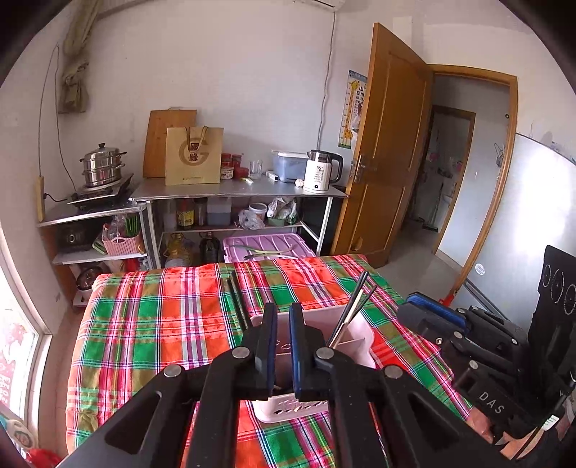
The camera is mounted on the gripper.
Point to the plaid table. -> (151,324)
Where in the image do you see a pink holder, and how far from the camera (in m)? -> (357,349), 0.267 meters
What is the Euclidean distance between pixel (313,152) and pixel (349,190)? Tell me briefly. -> Best guess: 0.339 meters.
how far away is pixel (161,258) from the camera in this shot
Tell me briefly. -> The depth is 1.193 meters.
